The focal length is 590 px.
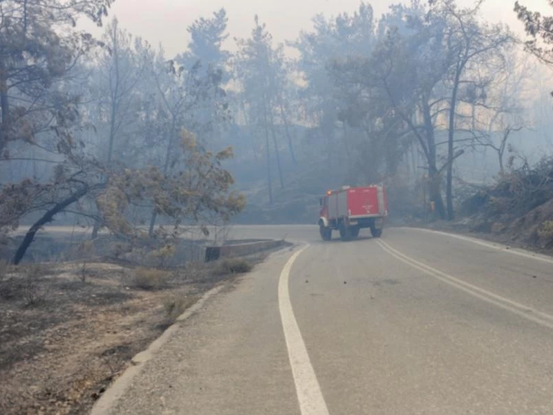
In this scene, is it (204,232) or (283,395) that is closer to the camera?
(283,395)

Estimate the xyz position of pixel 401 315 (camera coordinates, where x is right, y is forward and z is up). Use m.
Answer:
(1.81, 8.51, -1.55)

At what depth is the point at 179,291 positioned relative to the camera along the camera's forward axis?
42.6 feet

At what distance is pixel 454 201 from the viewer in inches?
1853

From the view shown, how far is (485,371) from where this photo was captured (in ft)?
17.9

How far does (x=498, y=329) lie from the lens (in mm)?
7217

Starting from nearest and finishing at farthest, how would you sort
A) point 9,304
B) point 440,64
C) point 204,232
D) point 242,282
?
point 9,304 < point 242,282 < point 204,232 < point 440,64

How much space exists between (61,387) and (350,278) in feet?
29.0

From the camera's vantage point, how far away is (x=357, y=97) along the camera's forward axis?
4778 cm

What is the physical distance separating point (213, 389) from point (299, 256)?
55.6 feet

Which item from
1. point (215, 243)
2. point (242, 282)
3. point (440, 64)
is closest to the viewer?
point (242, 282)

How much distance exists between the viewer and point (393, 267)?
15.5 m

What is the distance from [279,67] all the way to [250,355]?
6895cm

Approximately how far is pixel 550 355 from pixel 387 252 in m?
15.1

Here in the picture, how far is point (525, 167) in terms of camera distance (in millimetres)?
31936

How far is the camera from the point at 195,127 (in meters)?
50.0

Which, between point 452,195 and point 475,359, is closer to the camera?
point 475,359

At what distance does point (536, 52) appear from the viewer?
2083 centimetres

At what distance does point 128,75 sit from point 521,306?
46.4 meters

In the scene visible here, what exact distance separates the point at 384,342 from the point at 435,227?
30558 millimetres

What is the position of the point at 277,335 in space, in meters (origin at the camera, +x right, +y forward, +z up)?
(0.01, 7.40, -1.60)

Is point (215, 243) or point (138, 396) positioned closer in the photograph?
point (138, 396)

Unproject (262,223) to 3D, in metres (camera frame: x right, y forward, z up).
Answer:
(-1.53, 64.92, -1.77)
